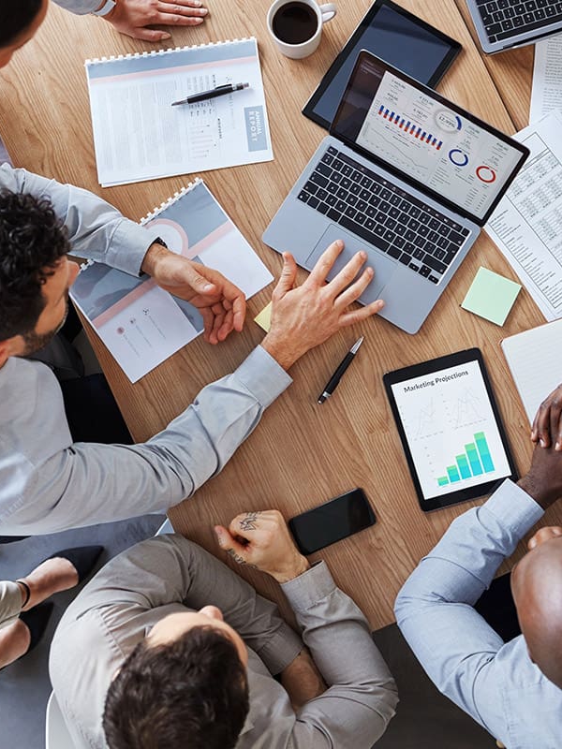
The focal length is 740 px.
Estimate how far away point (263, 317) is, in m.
1.40
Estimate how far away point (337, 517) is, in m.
1.35
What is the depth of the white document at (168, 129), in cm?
144.9
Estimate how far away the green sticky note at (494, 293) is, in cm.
138.7
